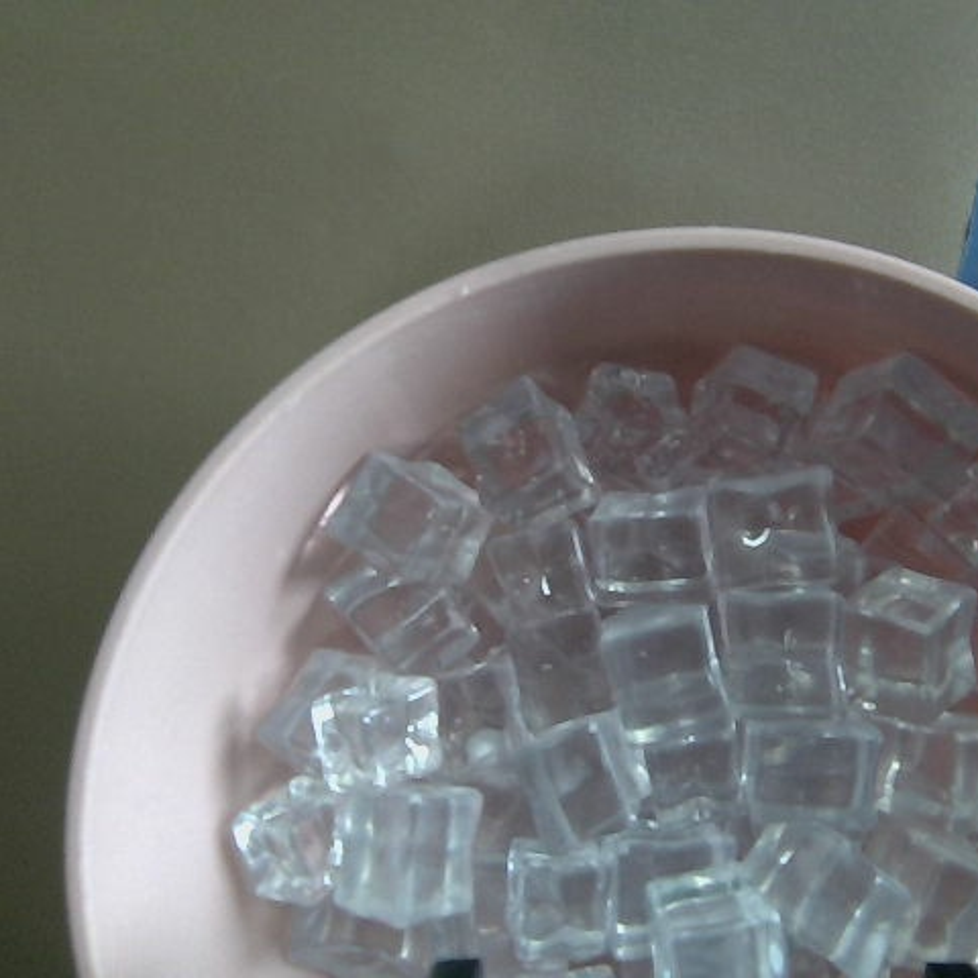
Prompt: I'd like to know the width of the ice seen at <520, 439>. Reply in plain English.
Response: 2.3 cm or so.

